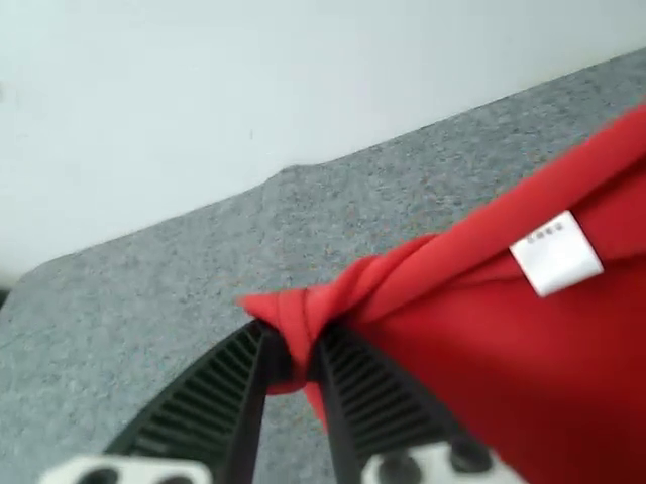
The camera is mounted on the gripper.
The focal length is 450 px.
Need depth of point (80, 22) from the camera. (Unit: inches)
Answer:
13.4 inches
Need depth of point (517, 27) from the camera. (Unit: inches)
Answer:
13.8 inches
Need depth of point (261, 157) from the camera. (Unit: inches)
Answer:
17.1 inches
Need depth of point (303, 196) from the camera. (Unit: inches)
Answer:
16.4 inches
Need depth of point (219, 389) from the camera. (Unit: inches)
Answer:
3.8 inches
Need depth of point (98, 386) from the camera. (Unit: inches)
Answer:
14.7 inches
What's the distance to point (356, 407) from the camera position (inches)?
Answer:
3.7 inches
What distance separates point (80, 22) from point (98, 386) (inches)?
Answer:
11.2 inches
